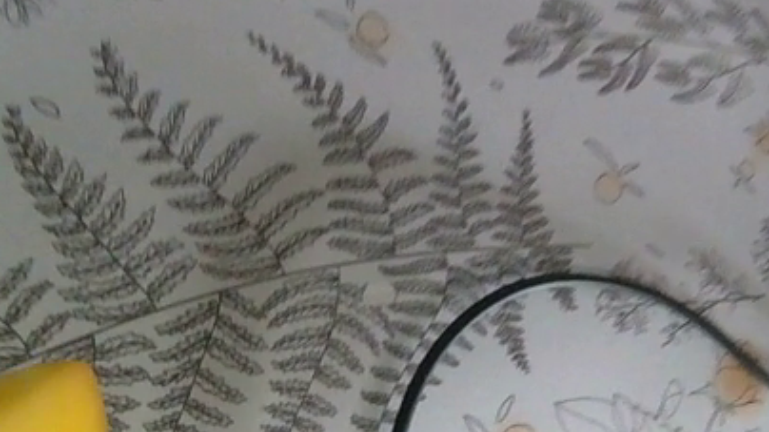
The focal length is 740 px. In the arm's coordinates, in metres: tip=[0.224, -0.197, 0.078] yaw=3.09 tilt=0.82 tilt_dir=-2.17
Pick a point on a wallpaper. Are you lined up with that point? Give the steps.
Wallpaper: at (290, 6)
Where the gripper would land, going straight down: (303, 356)
Offset right in the picture: about -0.007 m
Offset up in the picture: about 0.072 m
Picture right, in the arm's axes = (cos(yaw), sin(yaw)) = (cos(3.09), sin(3.09)) = (-0.999, 0.052)
Picture up, in the arm's axes = (-sin(yaw), cos(yaw)) = (-0.052, -0.999)
Move = offset right * picture right + offset up * picture up = -0.007 * (-0.999, 0.052) + 0.072 * (-0.052, -0.999) = (0.003, -0.072) m
Goal = tip + move = (0.224, -0.197) + (0.003, -0.072) = (0.227, -0.269) m
Length of the move = sqrt(0.003^2 + (-0.072)^2) = 0.072 m
Lined up (within 0.02 m)? 0.072 >= 0.02, so no
